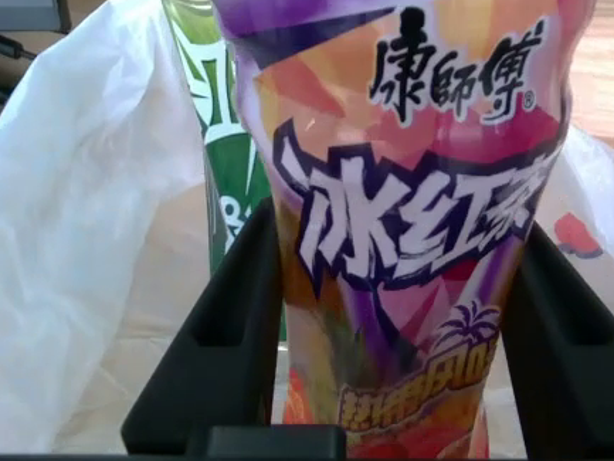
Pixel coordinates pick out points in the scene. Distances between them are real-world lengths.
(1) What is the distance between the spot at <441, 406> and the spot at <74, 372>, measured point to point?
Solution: 12.0 cm
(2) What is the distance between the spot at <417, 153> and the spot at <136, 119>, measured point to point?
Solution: 17.5 cm
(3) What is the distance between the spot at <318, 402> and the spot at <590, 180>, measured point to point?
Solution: 14.6 cm
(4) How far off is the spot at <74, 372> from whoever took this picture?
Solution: 15.7 cm
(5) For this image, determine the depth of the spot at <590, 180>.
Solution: 17.8 cm
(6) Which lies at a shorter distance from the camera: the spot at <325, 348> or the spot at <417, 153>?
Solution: the spot at <417, 153>
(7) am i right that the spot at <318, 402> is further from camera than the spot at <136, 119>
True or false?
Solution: false
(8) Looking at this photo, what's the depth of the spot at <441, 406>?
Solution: 9.6 cm
